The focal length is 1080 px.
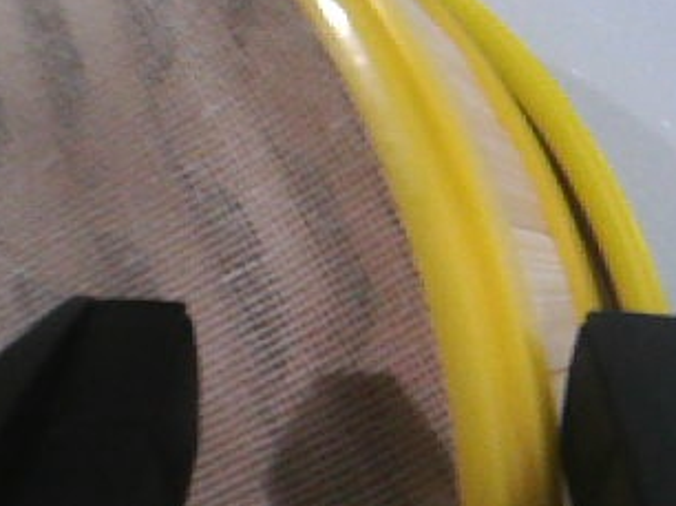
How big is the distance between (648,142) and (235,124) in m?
0.112

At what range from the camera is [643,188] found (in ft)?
0.772

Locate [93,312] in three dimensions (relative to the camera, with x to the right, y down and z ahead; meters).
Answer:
(-0.025, 0.006, 0.113)

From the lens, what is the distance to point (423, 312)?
14.8 centimetres

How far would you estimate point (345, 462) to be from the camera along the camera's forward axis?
0.504ft

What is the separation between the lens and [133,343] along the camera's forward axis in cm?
10.7

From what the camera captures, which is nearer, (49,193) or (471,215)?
(471,215)

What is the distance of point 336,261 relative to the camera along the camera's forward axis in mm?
154

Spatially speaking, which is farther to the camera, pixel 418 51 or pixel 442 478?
pixel 442 478

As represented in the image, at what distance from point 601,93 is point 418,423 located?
116 millimetres

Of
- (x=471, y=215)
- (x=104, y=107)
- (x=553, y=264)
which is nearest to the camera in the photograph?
(x=471, y=215)

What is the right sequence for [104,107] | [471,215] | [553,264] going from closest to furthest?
[471,215], [553,264], [104,107]

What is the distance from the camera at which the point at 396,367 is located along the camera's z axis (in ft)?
0.494

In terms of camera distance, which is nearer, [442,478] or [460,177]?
[460,177]

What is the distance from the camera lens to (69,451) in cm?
9.2

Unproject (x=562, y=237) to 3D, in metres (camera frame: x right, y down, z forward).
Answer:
(0.035, -0.002, 0.166)

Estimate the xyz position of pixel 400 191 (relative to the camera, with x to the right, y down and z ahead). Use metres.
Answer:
(0.006, -0.006, 0.110)

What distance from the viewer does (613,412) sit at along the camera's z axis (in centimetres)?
9.8

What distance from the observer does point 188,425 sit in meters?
0.111

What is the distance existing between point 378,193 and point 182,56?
0.039 meters
